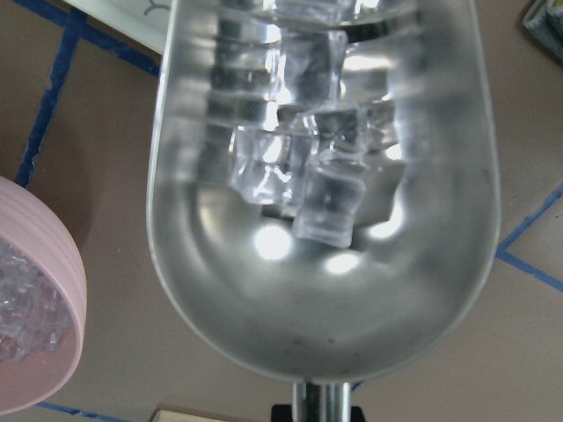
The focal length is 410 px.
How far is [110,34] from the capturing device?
257 mm

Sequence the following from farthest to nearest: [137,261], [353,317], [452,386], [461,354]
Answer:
[452,386] > [461,354] > [137,261] > [353,317]

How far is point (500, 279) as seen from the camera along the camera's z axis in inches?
15.90

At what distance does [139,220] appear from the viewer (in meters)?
0.329

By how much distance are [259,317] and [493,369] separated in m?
0.443

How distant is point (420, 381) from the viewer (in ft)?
1.573

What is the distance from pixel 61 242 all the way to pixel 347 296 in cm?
19.2

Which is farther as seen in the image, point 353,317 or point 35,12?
point 35,12

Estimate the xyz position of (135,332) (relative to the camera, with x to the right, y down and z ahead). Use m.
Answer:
(-0.142, 0.120, 0.394)

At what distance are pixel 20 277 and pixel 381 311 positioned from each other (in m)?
0.243

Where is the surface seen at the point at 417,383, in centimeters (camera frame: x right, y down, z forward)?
(16.1, 20.7, 48.1)

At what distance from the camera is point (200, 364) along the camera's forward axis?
42.7cm

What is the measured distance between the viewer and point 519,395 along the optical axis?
51.7 centimetres

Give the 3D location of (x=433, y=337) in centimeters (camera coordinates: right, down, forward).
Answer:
(6.3, 5.3, 16.8)

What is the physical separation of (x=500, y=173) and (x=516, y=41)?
10.6 cm

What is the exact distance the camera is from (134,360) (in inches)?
16.29

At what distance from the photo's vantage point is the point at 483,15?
0.891 ft

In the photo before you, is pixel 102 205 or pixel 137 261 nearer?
pixel 102 205

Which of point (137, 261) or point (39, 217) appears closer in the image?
point (39, 217)

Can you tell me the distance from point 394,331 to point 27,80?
0.272 meters

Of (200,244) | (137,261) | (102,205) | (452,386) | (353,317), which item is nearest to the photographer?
(353,317)

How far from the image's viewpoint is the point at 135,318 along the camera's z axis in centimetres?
38.5

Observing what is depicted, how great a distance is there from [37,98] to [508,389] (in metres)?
0.591
